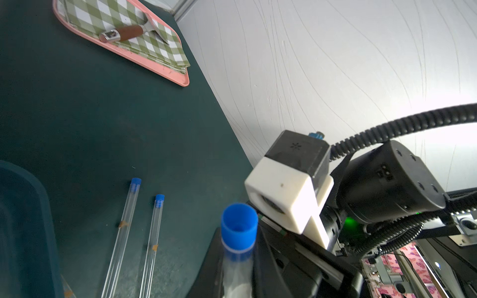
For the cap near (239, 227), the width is 14 mm.
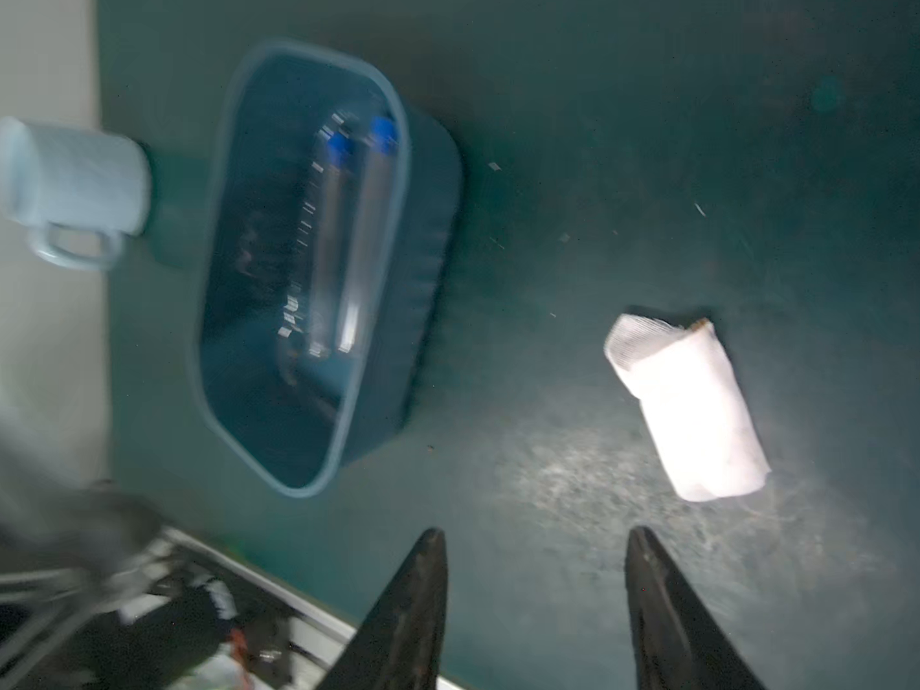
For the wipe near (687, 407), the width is 48 mm.
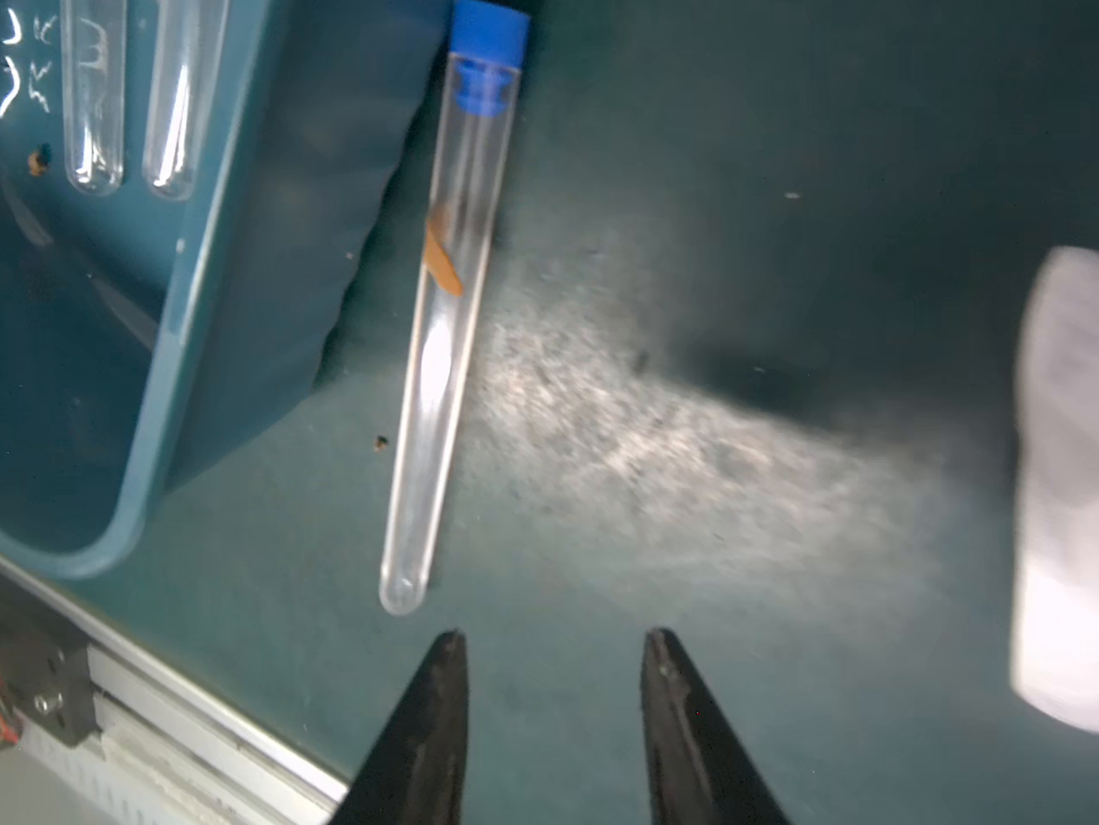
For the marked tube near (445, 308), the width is 17 mm.
